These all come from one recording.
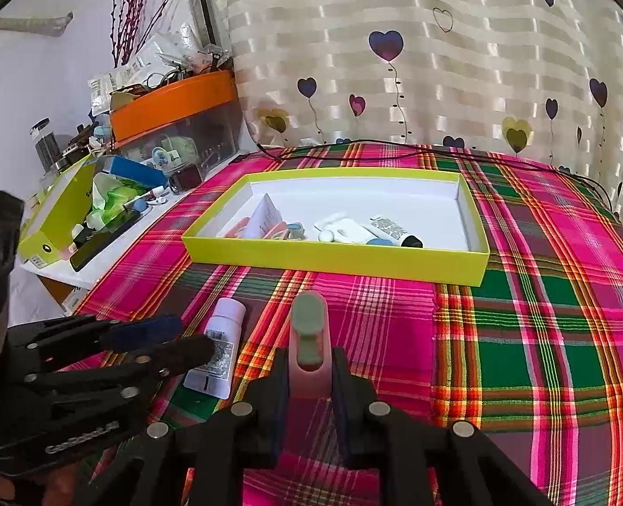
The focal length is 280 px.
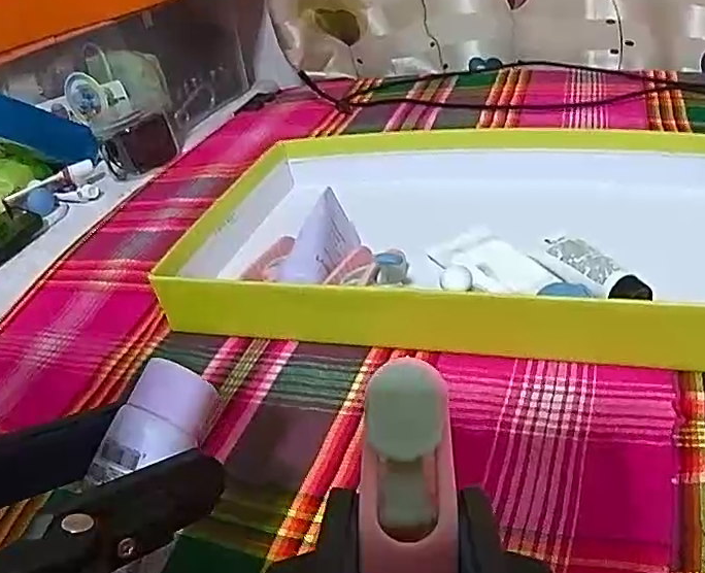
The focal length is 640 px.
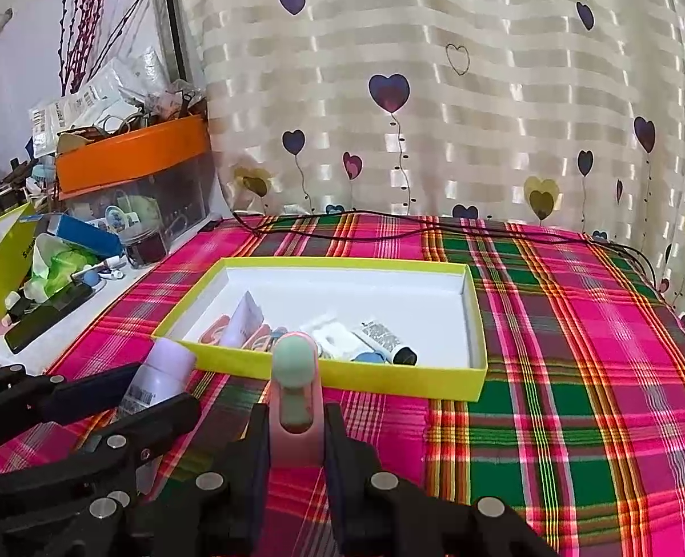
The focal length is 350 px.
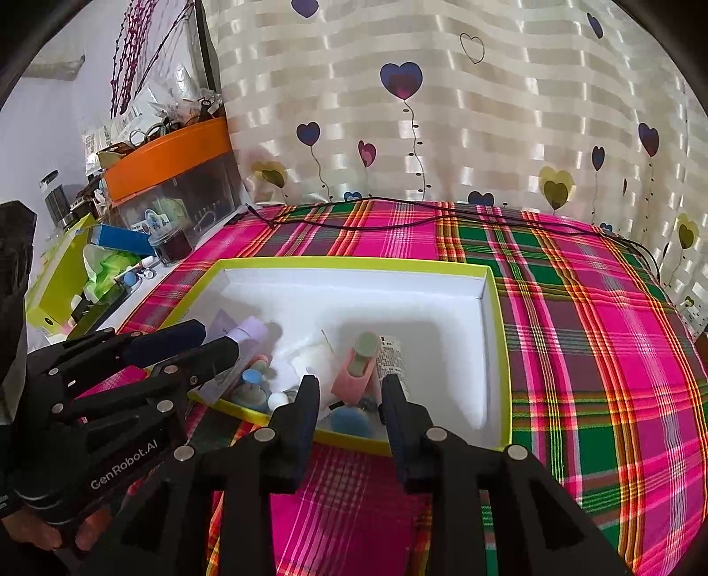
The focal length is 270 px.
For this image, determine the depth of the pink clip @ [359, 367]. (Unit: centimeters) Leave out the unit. 16.1
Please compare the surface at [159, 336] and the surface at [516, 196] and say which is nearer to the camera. surface at [159, 336]
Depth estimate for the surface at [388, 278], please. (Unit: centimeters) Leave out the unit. 24.1
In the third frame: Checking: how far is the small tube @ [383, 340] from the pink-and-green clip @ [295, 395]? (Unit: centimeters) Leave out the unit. 17.5
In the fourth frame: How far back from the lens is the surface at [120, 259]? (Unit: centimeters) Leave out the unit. 38.5
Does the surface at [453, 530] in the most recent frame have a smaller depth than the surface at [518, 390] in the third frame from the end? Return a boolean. true
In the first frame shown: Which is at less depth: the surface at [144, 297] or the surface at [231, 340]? surface at [231, 340]
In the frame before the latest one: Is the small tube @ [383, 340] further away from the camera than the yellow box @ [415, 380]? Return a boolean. true
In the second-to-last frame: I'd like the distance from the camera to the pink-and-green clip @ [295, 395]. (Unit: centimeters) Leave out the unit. 11.3
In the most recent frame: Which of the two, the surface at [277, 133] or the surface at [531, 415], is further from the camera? surface at [277, 133]
